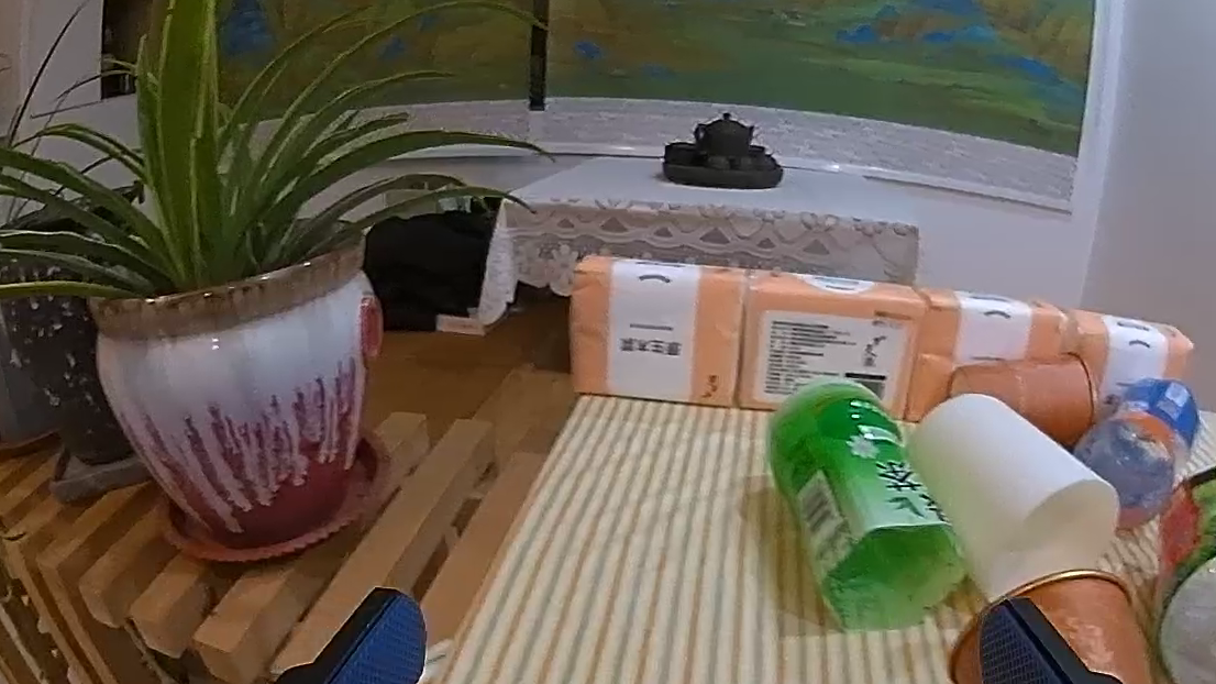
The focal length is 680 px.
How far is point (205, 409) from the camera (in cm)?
23.1
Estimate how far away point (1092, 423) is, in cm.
37.1
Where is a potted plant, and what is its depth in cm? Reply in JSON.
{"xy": [214, 243], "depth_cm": 24.8}
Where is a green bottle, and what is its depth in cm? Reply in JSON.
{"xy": [880, 541], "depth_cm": 24.3}
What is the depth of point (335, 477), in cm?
31.1
